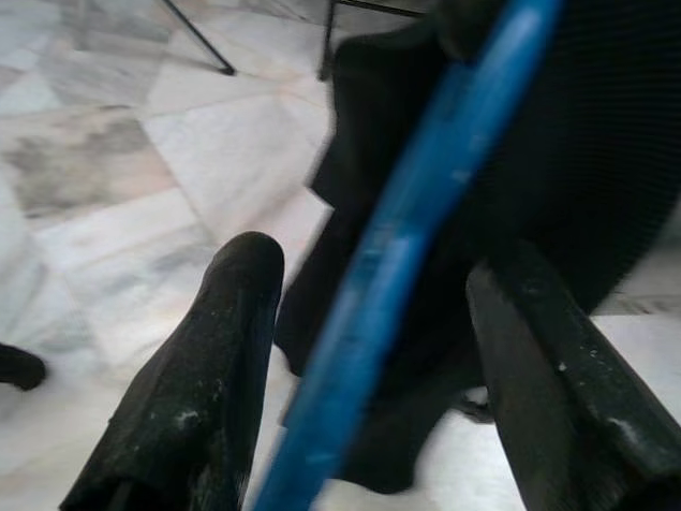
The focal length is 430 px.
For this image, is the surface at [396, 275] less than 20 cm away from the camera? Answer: Yes.
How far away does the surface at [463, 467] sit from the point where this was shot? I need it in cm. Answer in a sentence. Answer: Along the camera's viewing axis, the surface at [463, 467] is 72.5 cm out.
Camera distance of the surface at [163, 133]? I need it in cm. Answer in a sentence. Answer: The estimated depth of the surface at [163, 133] from the camera is 105.8 cm.
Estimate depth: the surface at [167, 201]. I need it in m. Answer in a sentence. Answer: The z-distance from the camera to the surface at [167, 201] is 0.967 m.
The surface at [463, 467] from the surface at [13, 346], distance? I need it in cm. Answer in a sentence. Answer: The direct distance between the surface at [463, 467] and the surface at [13, 346] works out to 82.1 cm.
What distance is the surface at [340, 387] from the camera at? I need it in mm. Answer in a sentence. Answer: Measured from the camera, the surface at [340, 387] is 77 mm away.
